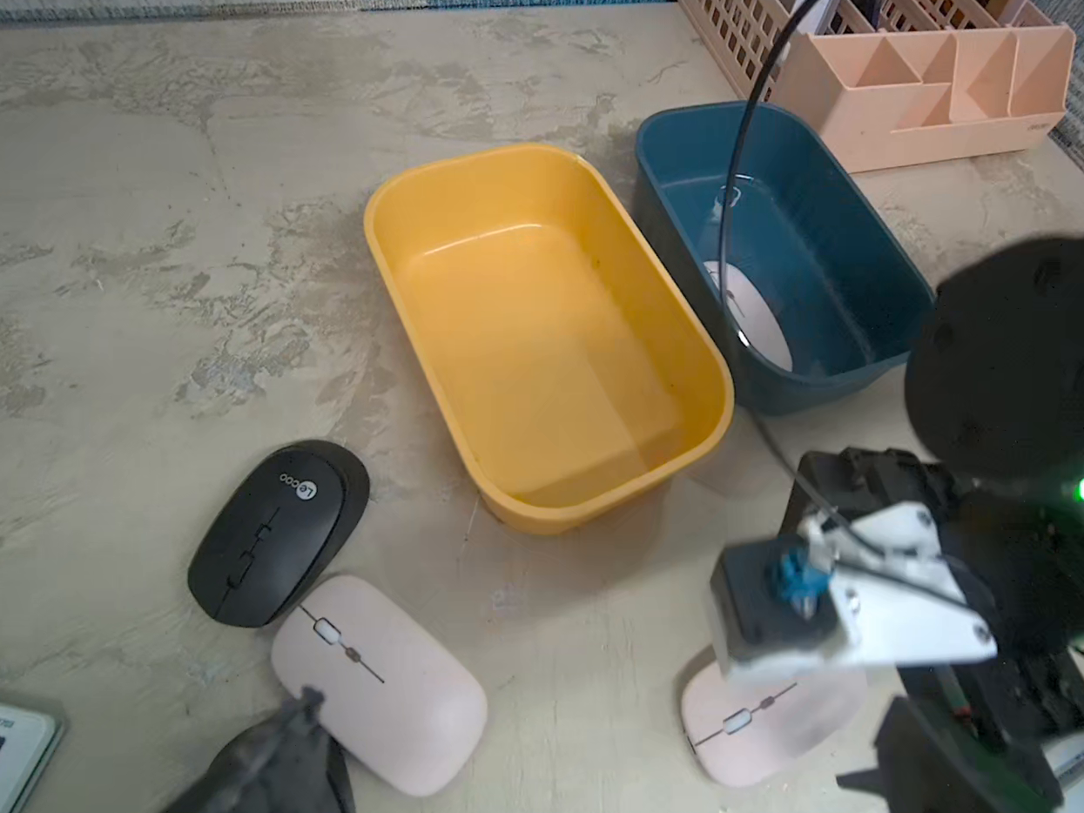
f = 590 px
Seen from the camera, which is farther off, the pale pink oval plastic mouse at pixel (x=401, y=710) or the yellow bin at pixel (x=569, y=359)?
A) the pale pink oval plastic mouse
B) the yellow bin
B
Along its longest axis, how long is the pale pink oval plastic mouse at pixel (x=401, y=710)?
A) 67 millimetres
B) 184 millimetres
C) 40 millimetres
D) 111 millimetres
D
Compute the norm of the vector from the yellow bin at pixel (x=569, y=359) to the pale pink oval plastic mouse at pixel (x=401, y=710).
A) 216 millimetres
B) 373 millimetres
A
